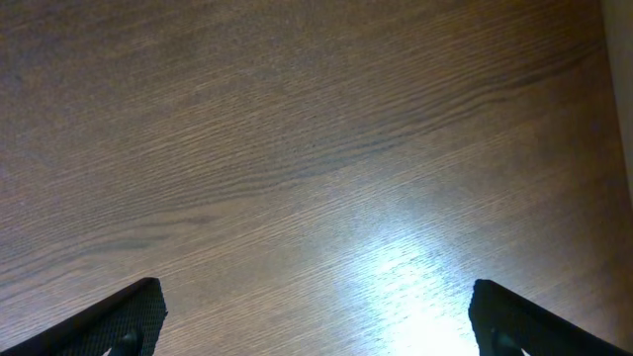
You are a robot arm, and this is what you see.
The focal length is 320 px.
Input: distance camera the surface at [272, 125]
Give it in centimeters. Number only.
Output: 24.6
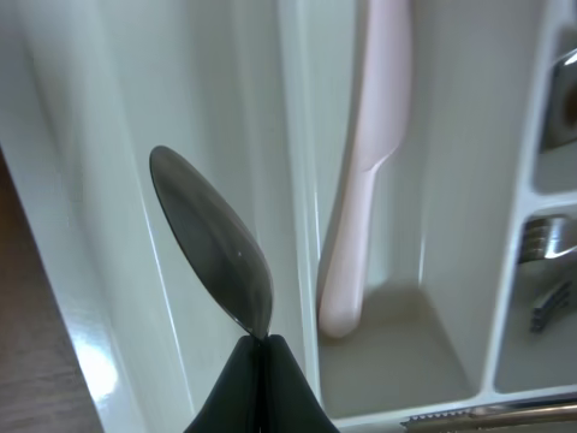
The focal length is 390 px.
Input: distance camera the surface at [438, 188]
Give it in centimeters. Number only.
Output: 17.9
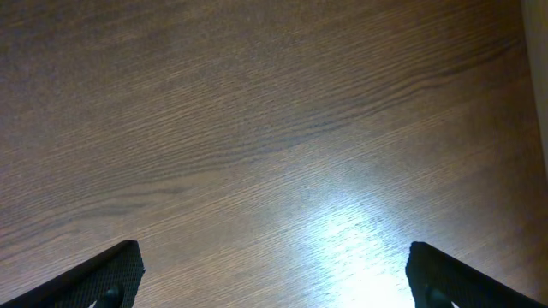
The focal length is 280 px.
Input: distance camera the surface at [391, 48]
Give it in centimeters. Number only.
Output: 25.9
